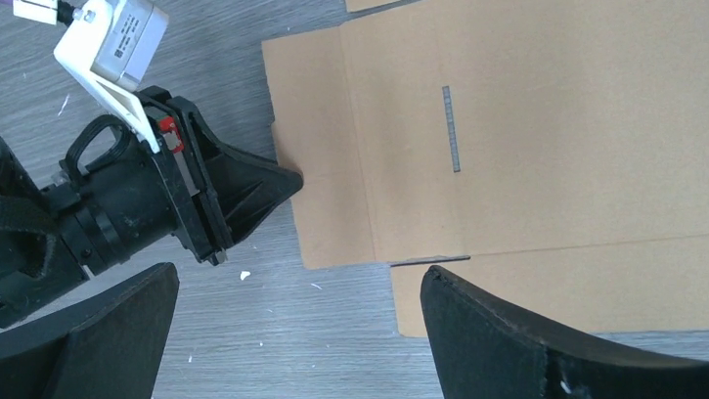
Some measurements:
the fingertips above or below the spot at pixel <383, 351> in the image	above
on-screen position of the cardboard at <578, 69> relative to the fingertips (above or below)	above
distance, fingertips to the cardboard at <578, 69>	9 in
